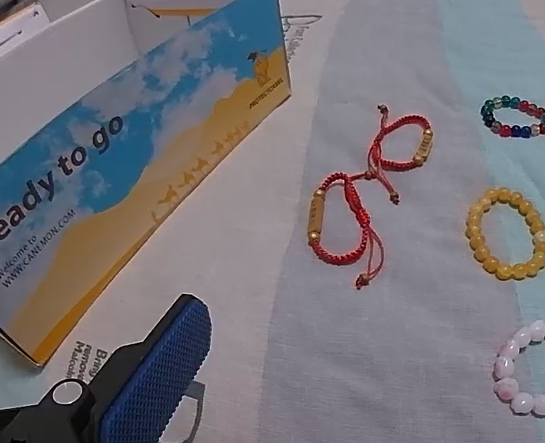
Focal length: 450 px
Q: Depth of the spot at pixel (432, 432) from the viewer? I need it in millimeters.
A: 196 mm.
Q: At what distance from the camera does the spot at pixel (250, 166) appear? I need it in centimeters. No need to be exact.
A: 36 cm.
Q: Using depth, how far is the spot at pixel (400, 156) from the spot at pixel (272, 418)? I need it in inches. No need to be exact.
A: 9 in.
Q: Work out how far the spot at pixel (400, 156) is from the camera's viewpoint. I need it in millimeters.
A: 338 mm.
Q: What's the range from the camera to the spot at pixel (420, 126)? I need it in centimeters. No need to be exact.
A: 36 cm.
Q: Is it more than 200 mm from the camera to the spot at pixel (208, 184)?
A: Yes.
